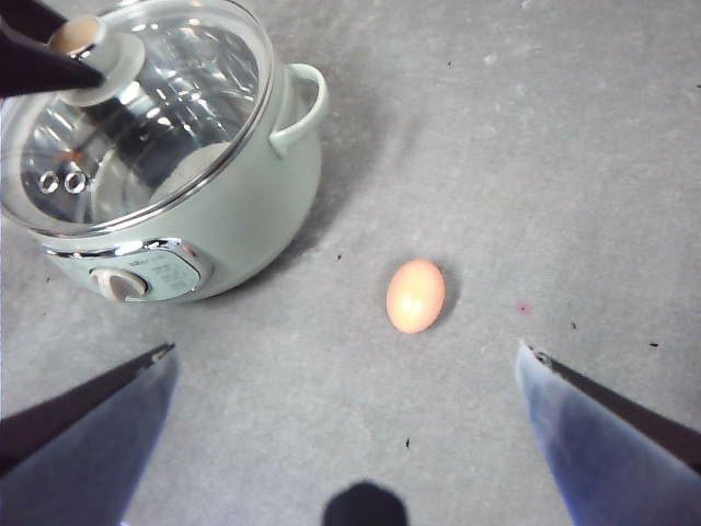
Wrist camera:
Straight-line range from the fingertips to the small reddish-brown oval egg at (415,297): 234 mm.
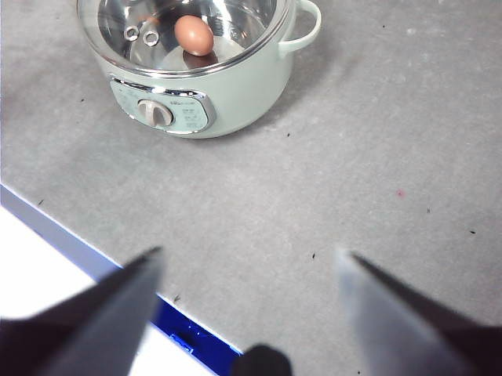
Straight-line range from the fingertips to the pot at (212,87): 272 mm.
